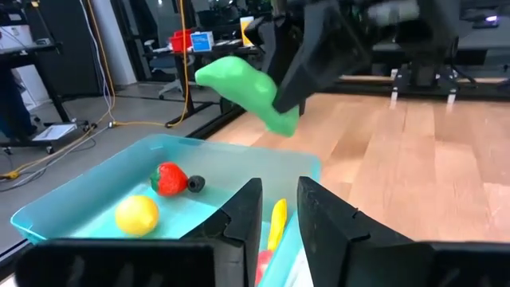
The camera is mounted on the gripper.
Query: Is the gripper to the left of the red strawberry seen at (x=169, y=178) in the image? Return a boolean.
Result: false
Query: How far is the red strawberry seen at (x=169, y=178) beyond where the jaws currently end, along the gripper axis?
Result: 20.0 cm
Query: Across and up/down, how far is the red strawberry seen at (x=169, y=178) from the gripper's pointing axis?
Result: 12.4 cm to the left, 9.7 cm down
